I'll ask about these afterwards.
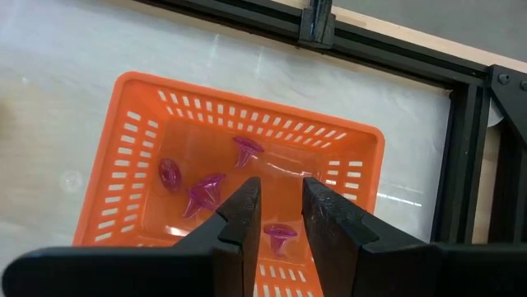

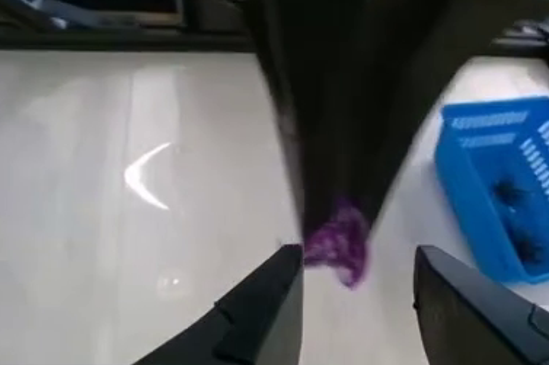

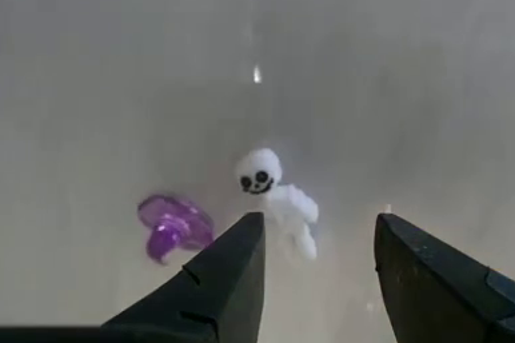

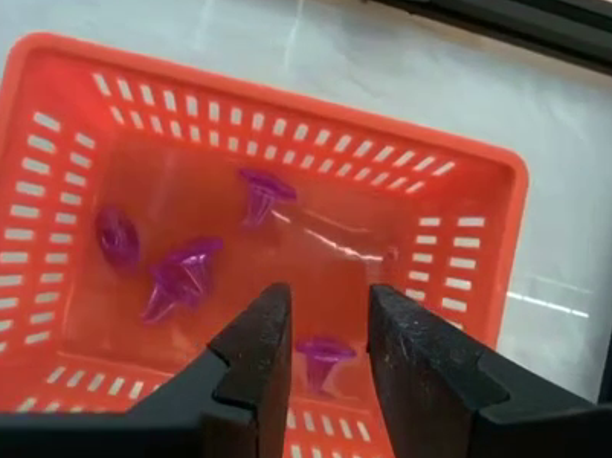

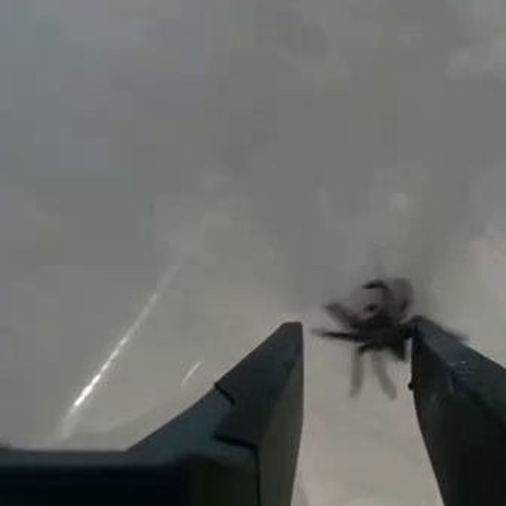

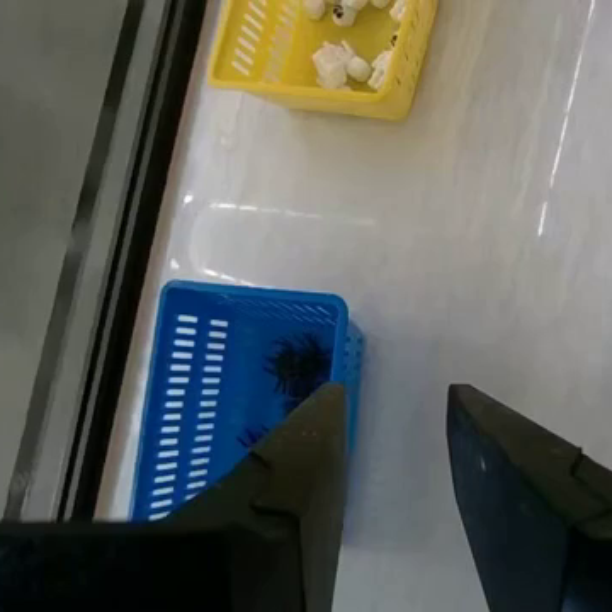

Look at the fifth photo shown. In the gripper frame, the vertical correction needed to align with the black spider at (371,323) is 0.2 centimeters up.
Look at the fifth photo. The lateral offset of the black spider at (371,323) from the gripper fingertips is 0.1 centimeters to the right.
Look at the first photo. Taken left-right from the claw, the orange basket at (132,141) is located 8.9 centimeters to the left.
